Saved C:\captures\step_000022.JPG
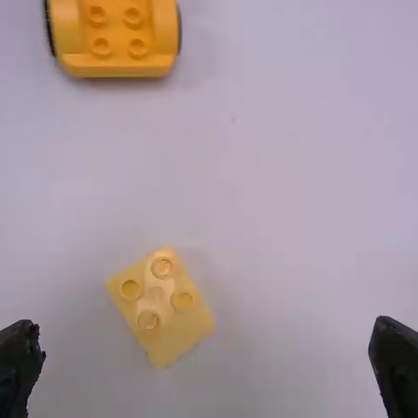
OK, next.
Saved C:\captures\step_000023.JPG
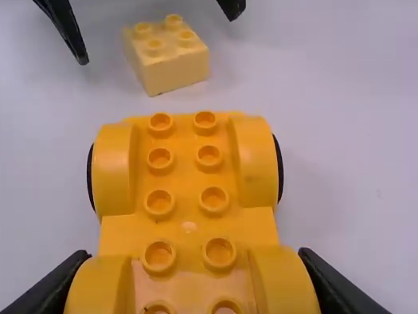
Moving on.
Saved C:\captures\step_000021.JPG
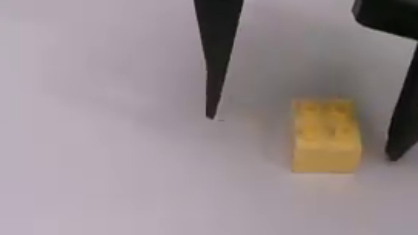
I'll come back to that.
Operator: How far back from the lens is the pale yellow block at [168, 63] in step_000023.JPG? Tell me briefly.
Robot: The camera is 0.144 m from the pale yellow block at [168, 63] in step_000023.JPG.
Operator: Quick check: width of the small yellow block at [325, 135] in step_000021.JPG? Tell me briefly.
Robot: I'd put it at 0.034 m.
